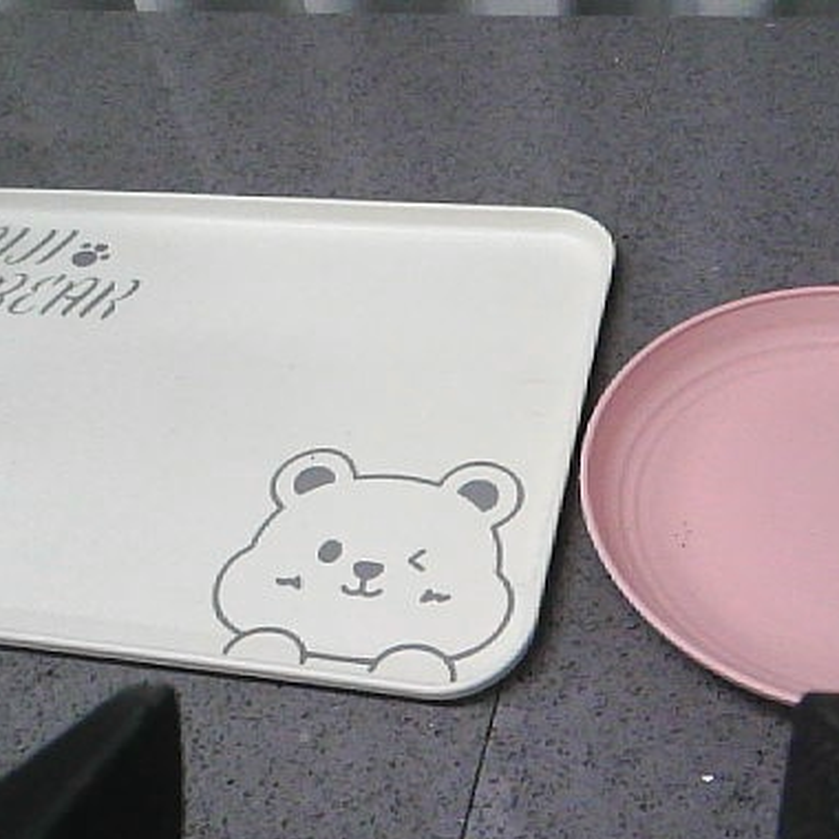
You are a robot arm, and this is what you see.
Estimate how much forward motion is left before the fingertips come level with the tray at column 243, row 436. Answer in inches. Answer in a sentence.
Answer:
Ignoring sideways offset, the tray at column 243, row 436 is ahead of the fingertips along the tool axis by 13.5 in.
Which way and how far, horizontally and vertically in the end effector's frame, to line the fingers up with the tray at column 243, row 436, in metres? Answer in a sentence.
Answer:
In the end effector's frame, pointing the fingers straight at the tray at column 243, row 436 calls for a shift of 0.101 m to the left and 0.071 m down.
